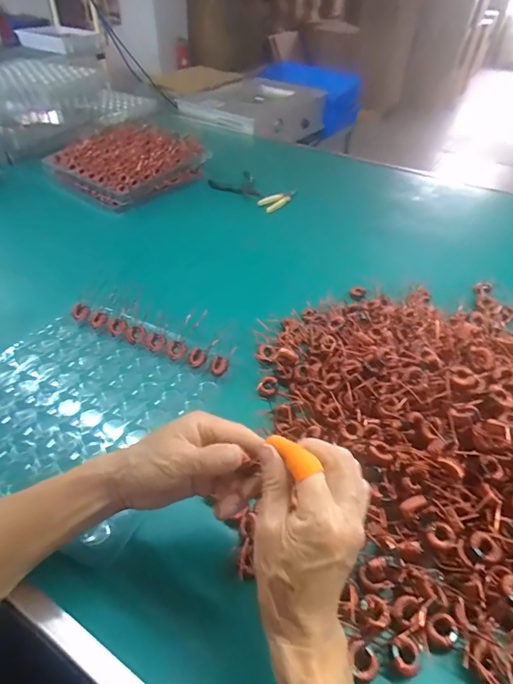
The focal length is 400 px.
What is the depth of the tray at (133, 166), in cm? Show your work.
Edge pixels: (70, 186), (193, 138)
Physical size ≈ 31.4 cm
Size in the image = √((193 − 70)² + (186 − 138)²) = 132 px
Depth = focal length × physical size / size in the image = 400 × 31.4 / 132 = 95.2 cm
